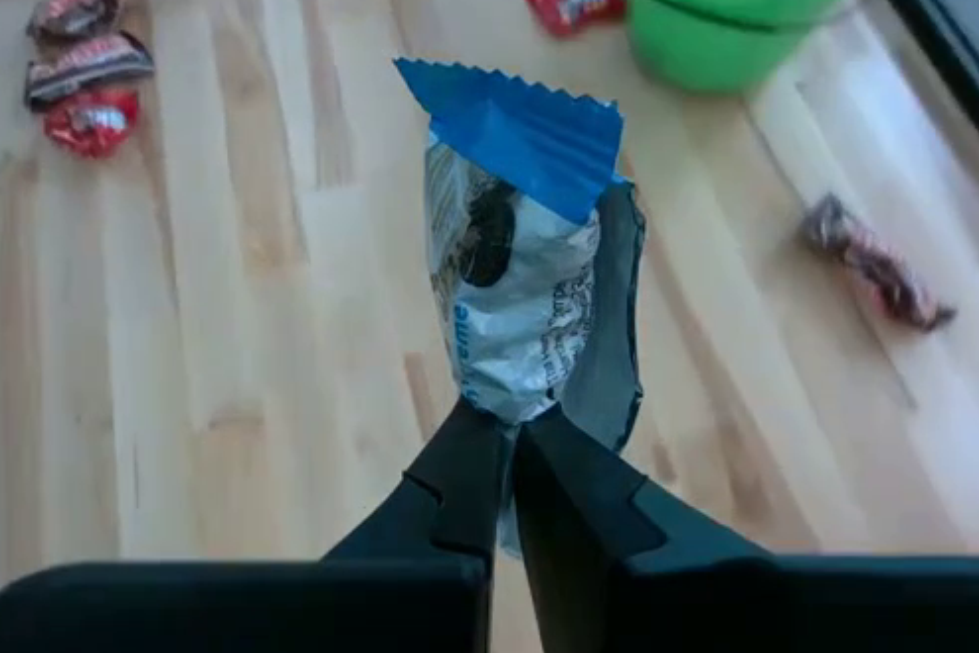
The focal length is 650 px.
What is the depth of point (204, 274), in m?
0.416
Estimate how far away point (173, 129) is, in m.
0.460
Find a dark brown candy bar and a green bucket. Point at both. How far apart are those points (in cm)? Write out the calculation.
Dark brown candy bar: at (841, 236), depth ~ 37.6 cm
Green bucket: at (718, 20), depth ~ 36.1 cm
Offset across the image ~ 14.3 cm
Depth offset = 37.6 - 36.1 = 1.5 cm
Straight-line distance = sqrt(offset across the image**2 + depth offset**2) = sqrt(14.3**2 + 1.5**2) = 14.4 cm
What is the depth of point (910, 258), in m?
0.394
